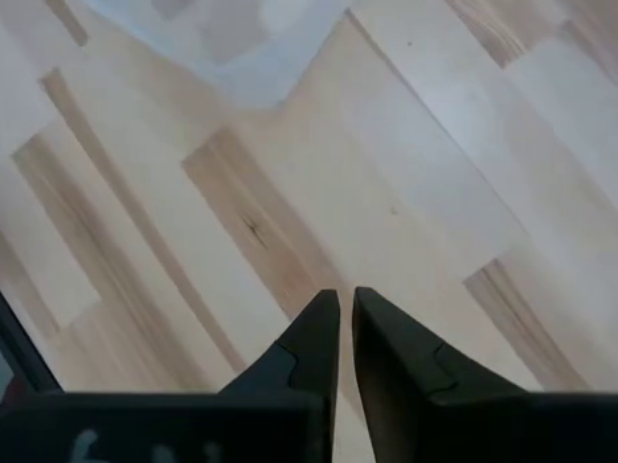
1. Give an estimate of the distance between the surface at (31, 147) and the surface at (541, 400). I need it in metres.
about 0.314 m
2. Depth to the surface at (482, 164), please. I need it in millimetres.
about 236 mm
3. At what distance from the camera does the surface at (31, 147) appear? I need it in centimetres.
about 27.1 cm
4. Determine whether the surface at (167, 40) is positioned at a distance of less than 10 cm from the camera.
no
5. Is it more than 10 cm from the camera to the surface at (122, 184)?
yes
